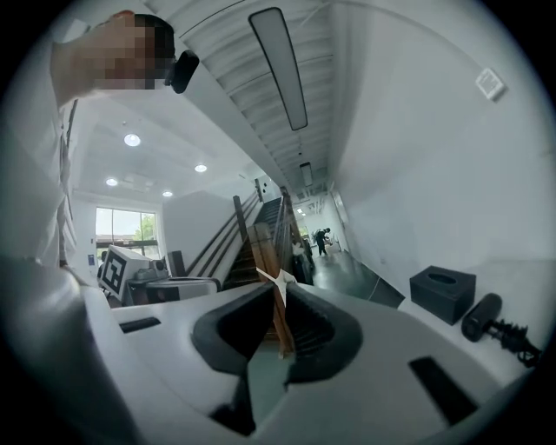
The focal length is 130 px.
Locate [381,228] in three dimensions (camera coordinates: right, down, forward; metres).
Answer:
(1.263, 0.094, 1.368)

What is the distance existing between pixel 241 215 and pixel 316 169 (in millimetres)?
2439

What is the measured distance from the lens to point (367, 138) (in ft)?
3.351

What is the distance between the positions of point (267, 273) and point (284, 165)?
2376mm

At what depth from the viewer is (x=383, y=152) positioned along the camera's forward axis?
873mm

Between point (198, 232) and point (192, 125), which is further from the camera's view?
point (192, 125)

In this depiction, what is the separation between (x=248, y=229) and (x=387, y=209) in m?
1.410

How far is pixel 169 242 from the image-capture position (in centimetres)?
155.7

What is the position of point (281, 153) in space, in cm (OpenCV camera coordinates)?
(5.4, -126.3, 230.4)

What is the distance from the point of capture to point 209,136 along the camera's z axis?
425.0cm

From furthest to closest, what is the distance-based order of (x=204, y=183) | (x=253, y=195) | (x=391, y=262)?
(x=204, y=183), (x=253, y=195), (x=391, y=262)

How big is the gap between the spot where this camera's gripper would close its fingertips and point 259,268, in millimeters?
1060

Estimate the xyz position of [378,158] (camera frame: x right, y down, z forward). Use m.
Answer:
(0.930, -0.580, 0.987)

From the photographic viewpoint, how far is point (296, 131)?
1810mm

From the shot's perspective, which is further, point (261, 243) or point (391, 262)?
point (391, 262)

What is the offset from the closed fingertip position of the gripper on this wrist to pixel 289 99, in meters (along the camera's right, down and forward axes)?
(0.103, -1.139, 0.819)

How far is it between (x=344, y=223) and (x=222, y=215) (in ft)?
10.790

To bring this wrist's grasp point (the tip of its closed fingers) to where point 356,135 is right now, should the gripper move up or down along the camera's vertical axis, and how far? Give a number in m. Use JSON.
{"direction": "up", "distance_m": 1.007}

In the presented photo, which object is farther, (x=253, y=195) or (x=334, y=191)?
(x=253, y=195)

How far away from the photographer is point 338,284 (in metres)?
2.236

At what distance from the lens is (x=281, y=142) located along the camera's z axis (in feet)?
6.576

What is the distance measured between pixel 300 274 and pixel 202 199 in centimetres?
250.2

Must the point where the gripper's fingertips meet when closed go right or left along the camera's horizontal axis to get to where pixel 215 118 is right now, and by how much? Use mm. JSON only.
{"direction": "left", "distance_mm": 629}

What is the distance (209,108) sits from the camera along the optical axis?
0.912 meters

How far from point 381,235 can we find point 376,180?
0.720m

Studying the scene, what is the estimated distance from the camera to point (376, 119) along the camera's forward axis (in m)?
0.752

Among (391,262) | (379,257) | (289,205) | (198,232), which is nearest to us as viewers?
(391,262)
